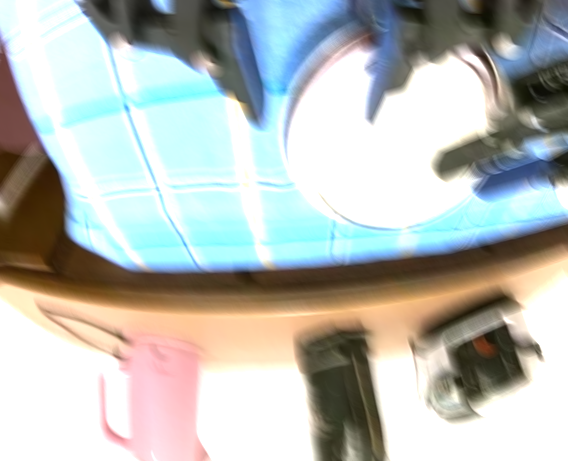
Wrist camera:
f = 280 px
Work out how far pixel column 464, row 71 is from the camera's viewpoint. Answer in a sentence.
Pixel column 464, row 71 sits about 9.9 cm away.
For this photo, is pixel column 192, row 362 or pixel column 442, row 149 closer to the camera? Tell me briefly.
Pixel column 442, row 149, it seems.
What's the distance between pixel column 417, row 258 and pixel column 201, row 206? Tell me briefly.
Close to 27.5 cm.
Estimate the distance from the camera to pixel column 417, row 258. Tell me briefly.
About 34.5 cm from the camera.
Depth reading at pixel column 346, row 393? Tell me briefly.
Estimated at 32.8 cm.
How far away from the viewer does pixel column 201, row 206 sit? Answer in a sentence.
The depth is 24.8 cm.
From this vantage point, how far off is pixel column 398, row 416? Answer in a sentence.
It's 53.9 cm away.
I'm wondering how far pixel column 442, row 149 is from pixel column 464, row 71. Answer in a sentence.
It's about 4.4 cm.
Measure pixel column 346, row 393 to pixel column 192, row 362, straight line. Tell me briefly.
Estimated: 25.2 cm.
